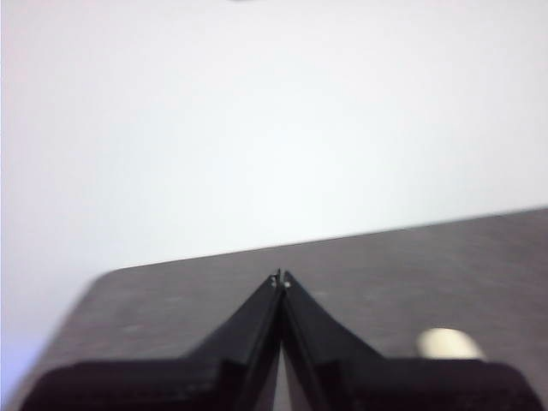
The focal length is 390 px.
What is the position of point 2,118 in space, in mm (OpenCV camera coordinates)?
(-485, -154, 681)

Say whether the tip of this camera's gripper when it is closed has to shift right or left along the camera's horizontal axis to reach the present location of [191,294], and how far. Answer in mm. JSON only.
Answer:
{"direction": "left", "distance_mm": 156}

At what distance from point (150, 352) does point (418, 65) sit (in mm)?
657

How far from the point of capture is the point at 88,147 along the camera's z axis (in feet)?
2.33

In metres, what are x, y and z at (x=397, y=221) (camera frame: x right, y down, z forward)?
(0.243, 0.031, 0.808)

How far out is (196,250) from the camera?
781mm

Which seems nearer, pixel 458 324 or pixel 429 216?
pixel 458 324

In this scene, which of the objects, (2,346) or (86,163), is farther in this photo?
(2,346)

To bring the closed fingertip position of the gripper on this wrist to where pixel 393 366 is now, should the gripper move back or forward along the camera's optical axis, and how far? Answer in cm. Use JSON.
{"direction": "back", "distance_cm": 7.7}

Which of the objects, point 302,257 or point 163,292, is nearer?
point 163,292

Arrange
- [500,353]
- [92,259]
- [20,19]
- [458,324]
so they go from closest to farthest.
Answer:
[500,353], [458,324], [20,19], [92,259]

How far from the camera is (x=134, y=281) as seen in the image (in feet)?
2.46

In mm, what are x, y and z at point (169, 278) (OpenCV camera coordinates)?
(-211, 139, 745)

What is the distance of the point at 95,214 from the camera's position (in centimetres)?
74.2

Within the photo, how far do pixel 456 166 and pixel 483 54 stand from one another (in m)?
0.21

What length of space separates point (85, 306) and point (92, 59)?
1.409ft

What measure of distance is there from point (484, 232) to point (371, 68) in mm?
387

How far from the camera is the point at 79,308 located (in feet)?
2.25

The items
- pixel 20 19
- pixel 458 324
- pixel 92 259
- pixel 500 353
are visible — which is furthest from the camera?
pixel 92 259

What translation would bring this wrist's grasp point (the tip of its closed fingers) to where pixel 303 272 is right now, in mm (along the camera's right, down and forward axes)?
(42, 94, 572)

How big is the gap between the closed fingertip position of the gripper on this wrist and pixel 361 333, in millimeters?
441

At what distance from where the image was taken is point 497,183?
2.631ft

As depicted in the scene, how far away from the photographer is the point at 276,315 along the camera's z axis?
110 millimetres

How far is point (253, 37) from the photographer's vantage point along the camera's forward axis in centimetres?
67.9

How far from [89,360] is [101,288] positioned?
213 mm

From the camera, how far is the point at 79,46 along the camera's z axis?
66.0 centimetres

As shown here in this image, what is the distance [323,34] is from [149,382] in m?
0.72
